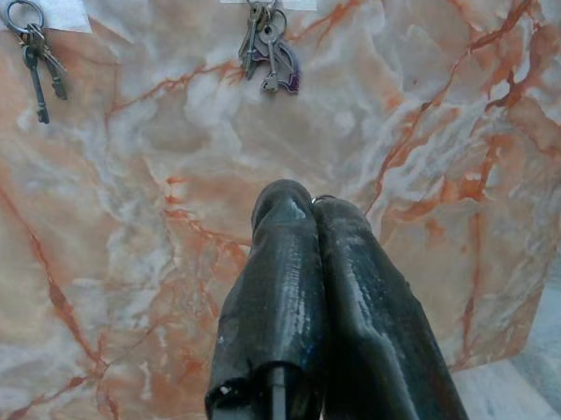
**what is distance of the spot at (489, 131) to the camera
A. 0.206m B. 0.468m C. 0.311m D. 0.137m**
B.

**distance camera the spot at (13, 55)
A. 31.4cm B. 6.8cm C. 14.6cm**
A.

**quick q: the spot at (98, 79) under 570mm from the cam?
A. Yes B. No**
A.

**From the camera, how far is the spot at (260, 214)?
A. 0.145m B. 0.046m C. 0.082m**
C.

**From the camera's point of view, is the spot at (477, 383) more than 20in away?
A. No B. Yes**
B.

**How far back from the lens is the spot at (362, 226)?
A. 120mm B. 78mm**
B.

